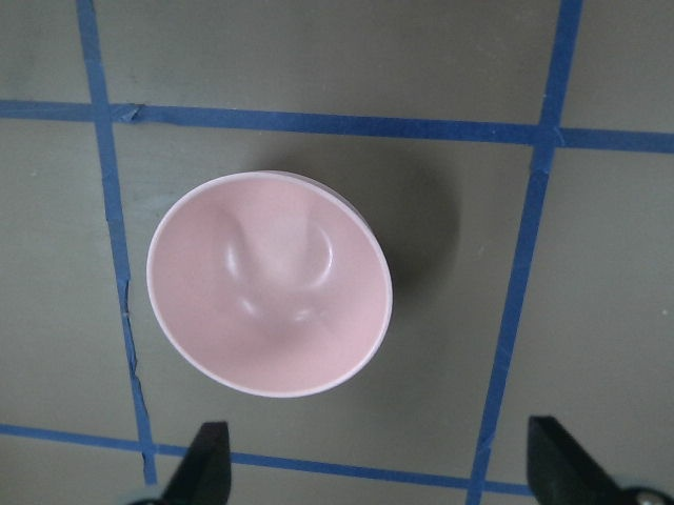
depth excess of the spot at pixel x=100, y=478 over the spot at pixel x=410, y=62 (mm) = 135
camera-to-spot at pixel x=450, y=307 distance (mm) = 285
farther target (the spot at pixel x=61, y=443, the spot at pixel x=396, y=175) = spot at pixel x=61, y=443
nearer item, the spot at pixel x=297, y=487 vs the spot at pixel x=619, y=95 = spot at pixel x=619, y=95
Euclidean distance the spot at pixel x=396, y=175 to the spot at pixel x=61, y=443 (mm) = 318
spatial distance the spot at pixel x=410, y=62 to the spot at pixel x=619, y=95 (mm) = 101
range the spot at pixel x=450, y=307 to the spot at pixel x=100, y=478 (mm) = 297
